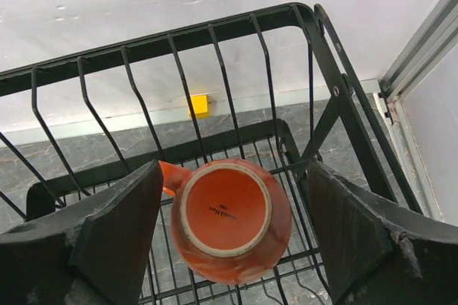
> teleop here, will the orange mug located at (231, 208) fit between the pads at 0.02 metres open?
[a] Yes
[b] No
b
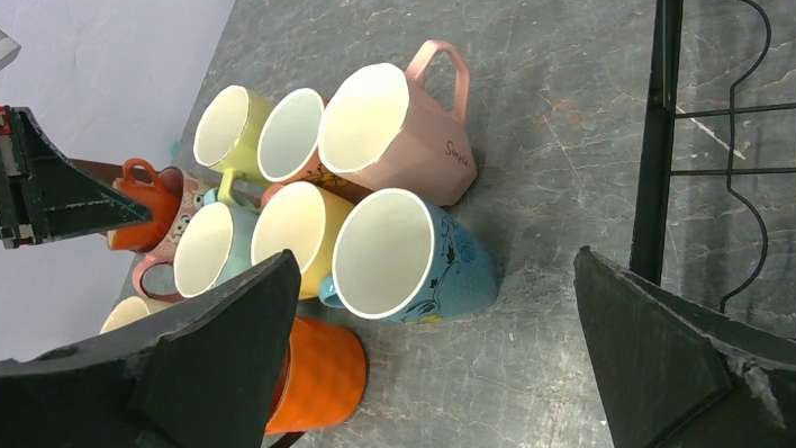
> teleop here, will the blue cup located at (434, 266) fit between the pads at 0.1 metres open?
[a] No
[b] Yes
b
